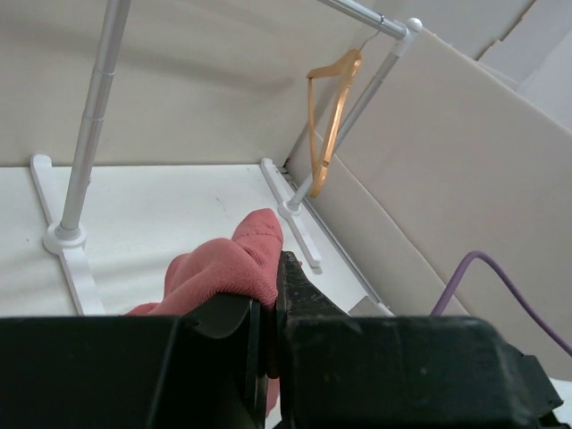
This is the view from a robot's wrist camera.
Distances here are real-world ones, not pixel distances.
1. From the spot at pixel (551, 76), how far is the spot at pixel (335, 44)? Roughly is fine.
roughly 131cm
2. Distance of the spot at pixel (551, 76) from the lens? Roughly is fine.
roughly 156cm
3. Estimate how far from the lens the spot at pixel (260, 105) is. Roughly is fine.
roughly 84cm
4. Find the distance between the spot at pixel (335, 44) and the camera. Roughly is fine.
roughly 84cm
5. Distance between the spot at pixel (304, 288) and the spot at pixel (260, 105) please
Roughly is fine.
roughly 80cm
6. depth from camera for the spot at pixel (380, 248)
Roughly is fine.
roughly 91cm
